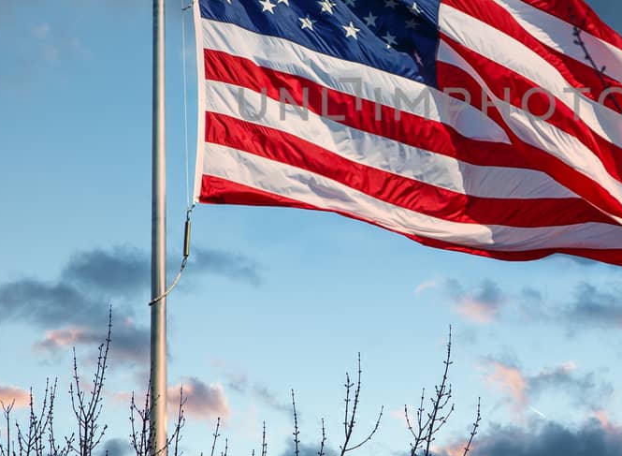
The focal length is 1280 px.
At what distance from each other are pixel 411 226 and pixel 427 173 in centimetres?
53

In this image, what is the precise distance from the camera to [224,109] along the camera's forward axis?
10.9 meters

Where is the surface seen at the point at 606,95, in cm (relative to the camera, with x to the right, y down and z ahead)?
(284, -127, 1213)

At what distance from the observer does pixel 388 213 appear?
11.5 meters

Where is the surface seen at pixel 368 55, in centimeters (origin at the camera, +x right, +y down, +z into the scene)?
(53, -158, 1177)

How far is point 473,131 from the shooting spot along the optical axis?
39.3 feet

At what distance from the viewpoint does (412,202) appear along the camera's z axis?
11.6 metres

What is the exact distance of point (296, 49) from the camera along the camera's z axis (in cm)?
1142

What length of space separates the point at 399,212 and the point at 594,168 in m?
2.05

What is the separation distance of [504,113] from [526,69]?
55cm

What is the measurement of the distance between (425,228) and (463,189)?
560 millimetres

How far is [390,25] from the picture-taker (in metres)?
12.0

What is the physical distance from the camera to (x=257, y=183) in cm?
1088

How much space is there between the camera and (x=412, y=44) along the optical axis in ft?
39.5

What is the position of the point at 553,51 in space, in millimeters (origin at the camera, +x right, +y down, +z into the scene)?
(2408, -1754, 12586)

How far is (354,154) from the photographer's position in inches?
452

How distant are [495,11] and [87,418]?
5.45 metres

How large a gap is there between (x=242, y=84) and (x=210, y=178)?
0.96 metres
